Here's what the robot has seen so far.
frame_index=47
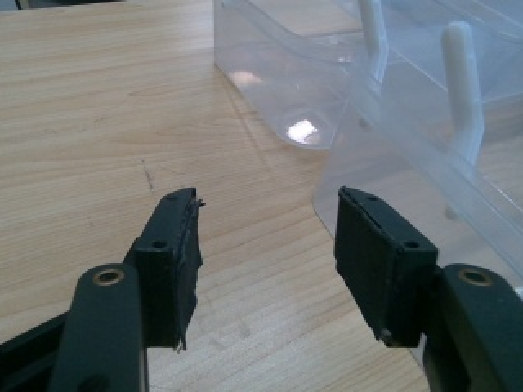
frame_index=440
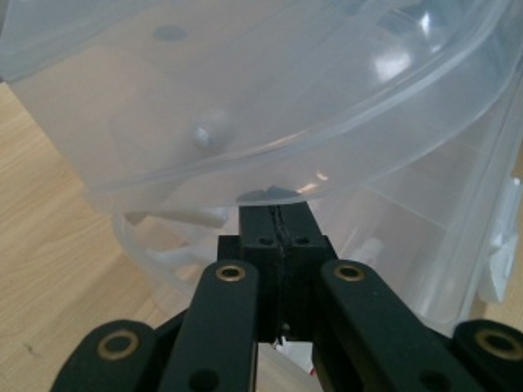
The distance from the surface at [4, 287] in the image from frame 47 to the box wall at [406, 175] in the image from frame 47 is 22.0 centimeters.
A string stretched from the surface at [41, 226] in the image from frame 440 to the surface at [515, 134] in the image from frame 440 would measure 49.9 centimeters.
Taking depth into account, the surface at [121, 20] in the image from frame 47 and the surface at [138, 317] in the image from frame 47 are 40.2 centimeters apart.
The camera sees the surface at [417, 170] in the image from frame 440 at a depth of 38.3 centimeters.
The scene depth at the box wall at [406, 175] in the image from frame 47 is 18.3 centimeters.
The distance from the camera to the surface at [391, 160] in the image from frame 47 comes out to 18.7 centimeters.
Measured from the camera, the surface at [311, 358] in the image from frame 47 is 18.5 centimeters away.
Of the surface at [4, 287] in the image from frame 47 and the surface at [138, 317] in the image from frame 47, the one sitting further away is the surface at [4, 287] in the image from frame 47.
